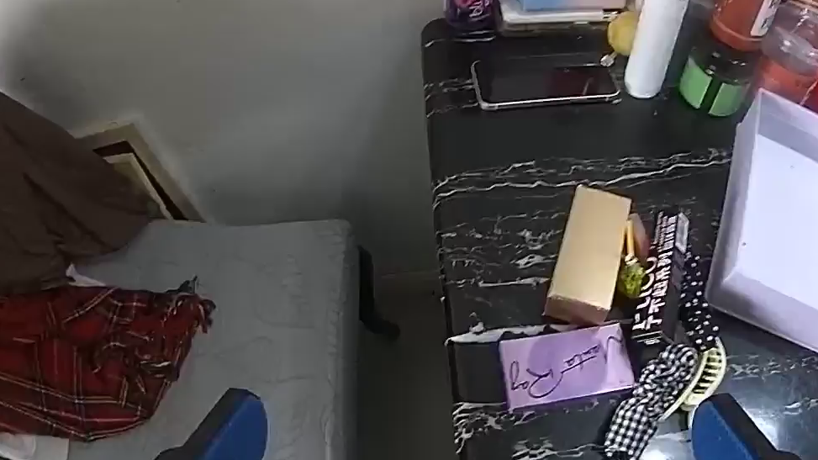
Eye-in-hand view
To centre the lilac card at (552, 367) in the frame, would a left or right pan of the camera help?
right
Is the lilac card at (552, 367) neither left of the centre nor in the exact middle of the photo?
yes
